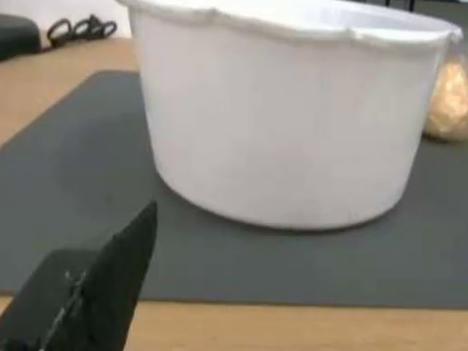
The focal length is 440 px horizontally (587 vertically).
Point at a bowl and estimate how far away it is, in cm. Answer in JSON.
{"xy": [279, 104], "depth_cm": 24.0}
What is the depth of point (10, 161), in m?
0.321
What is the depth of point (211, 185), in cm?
27.4
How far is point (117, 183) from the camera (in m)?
0.312
